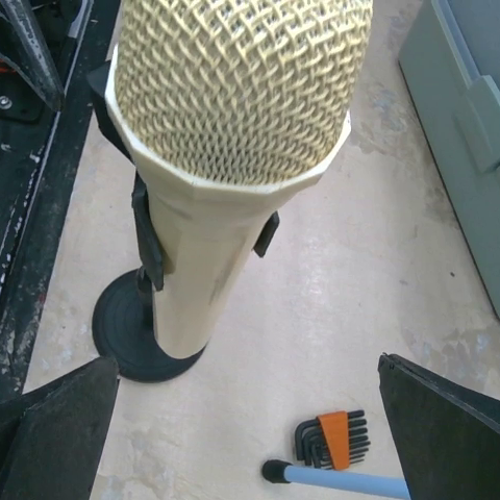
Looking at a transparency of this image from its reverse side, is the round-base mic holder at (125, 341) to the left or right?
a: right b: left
a
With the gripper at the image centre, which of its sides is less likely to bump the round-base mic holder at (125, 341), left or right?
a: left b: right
b
